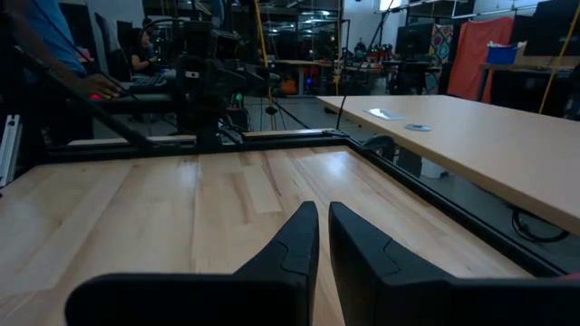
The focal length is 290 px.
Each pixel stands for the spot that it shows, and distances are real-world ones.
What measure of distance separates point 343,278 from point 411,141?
691 mm

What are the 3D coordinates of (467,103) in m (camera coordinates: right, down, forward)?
(0.772, -0.267, 1.283)

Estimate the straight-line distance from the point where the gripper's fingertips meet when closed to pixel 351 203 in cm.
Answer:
40.0

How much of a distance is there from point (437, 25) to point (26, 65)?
4.873 meters

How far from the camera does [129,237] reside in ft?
1.284

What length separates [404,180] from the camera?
1.871ft

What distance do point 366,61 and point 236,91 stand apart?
14.251 ft

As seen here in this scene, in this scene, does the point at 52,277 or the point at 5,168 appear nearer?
the point at 52,277

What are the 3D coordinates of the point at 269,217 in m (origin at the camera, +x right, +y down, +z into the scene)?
(-0.033, 0.081, 0.446)

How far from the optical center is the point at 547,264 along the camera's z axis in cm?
33.9

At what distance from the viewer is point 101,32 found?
143.96 inches

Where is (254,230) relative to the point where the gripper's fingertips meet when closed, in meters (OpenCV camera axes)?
(-0.063, 0.075, 0.305)

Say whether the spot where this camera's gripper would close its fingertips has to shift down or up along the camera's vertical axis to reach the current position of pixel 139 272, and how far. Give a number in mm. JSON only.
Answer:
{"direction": "down", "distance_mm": 104}

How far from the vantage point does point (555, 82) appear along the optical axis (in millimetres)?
2210

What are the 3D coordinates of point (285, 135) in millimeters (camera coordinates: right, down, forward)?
(-16, -79, 800)

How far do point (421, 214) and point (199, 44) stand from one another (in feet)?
1.671

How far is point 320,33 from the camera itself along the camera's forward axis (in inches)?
193.23

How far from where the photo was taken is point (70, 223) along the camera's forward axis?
419 millimetres

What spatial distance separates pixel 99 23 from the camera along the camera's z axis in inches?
143.48

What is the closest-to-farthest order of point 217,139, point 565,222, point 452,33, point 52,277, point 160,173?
1. point 52,277
2. point 565,222
3. point 160,173
4. point 217,139
5. point 452,33

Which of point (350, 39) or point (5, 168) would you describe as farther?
point (350, 39)

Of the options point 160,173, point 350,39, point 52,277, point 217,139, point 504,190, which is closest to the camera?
point 52,277

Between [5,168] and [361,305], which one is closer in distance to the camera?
[361,305]

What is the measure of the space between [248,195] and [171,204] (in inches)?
4.98

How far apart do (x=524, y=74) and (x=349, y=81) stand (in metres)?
2.180

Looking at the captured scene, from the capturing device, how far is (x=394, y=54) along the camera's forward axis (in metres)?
4.291

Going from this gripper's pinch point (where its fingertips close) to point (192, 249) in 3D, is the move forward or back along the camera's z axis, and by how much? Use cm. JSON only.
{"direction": "forward", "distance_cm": 26.3}
